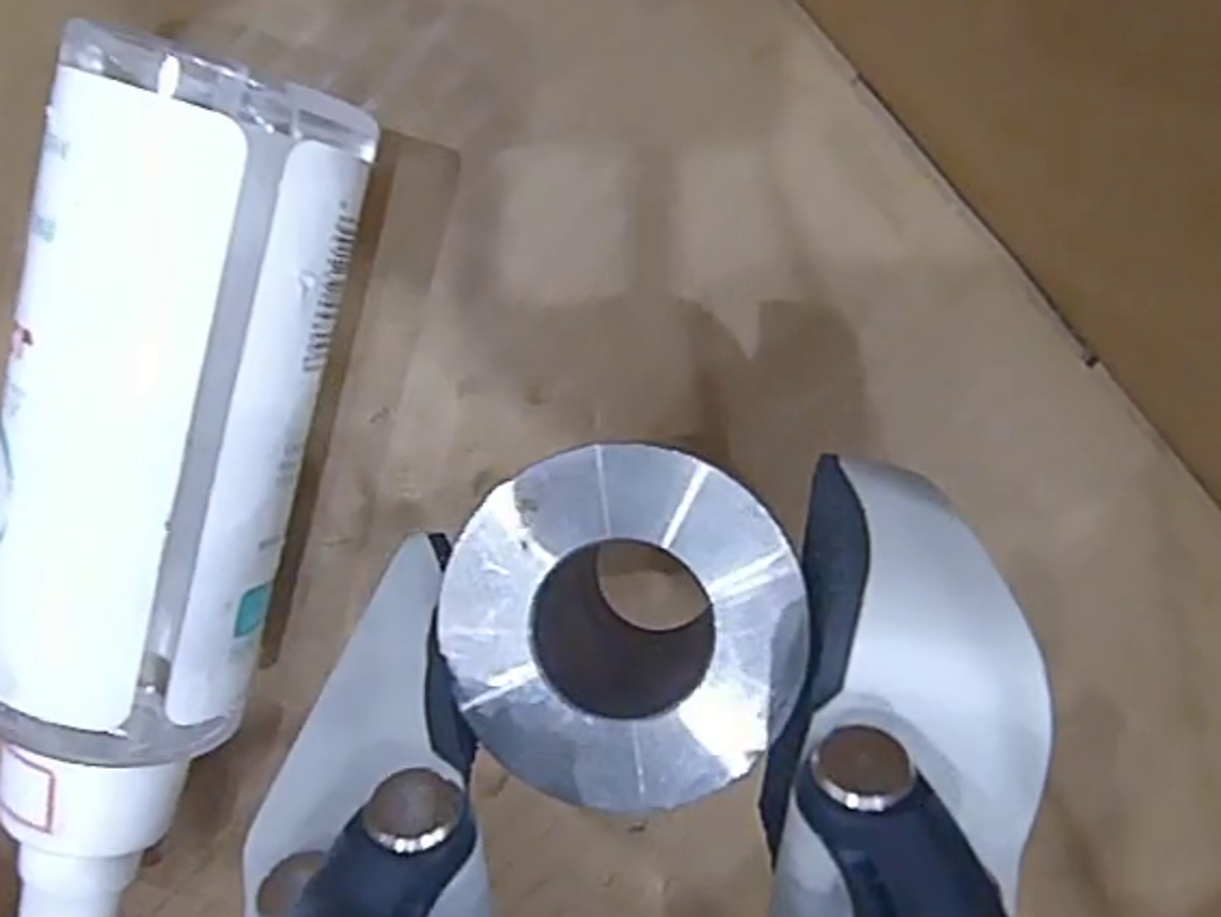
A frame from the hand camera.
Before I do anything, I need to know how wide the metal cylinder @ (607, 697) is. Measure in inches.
1.4

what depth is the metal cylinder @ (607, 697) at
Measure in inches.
4.1

